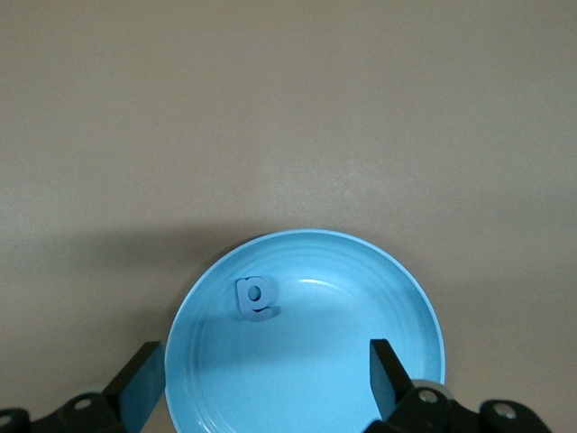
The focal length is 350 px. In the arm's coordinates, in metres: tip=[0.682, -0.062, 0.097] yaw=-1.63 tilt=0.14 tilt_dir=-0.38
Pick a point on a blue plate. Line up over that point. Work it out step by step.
Blue plate: at (267, 351)
Where the gripper would land: (269, 302)
Gap right in the picture: about -0.002 m
Gap up in the picture: about -0.038 m
Picture right, in the arm's axes = (cos(yaw), sin(yaw)) = (cos(-1.63), sin(-1.63)) = (-0.059, -0.998)
Picture up, in the arm's axes = (-sin(yaw), cos(yaw)) = (0.998, -0.059)
Move = gap right * picture right + gap up * picture up = -0.002 * (-0.059, -0.998) + (-0.038) * (0.998, -0.059) = (-0.038, 0.004) m
Target = tip + move = (0.682, -0.062) + (-0.038, 0.004) = (0.644, -0.058) m
Distance to move = sqrt((-0.038)^2 + 0.004^2) = 0.038 m
Lined up before the move (within 0.02 m)? 0.038 >= 0.02, so no
